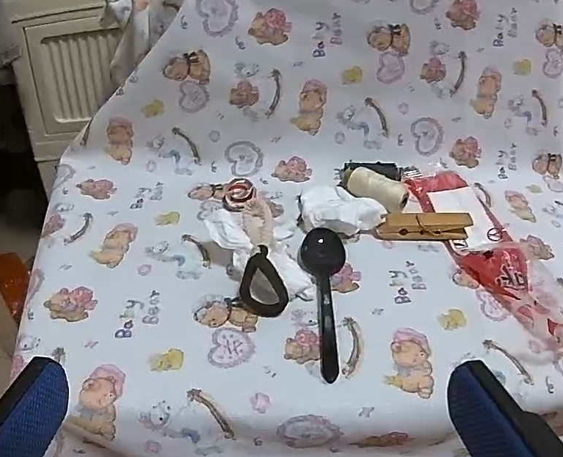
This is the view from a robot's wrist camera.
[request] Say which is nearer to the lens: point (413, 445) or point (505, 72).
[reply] Point (413, 445)
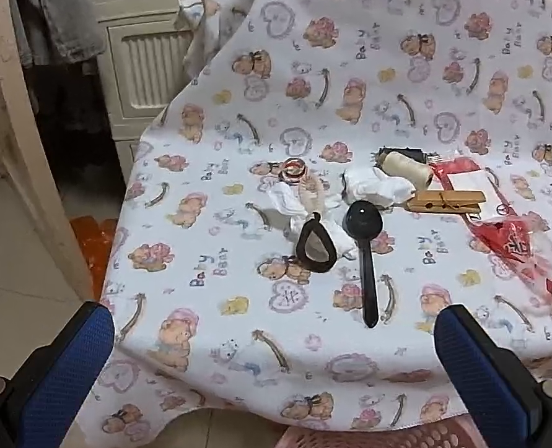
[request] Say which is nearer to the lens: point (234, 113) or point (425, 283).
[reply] Point (425, 283)
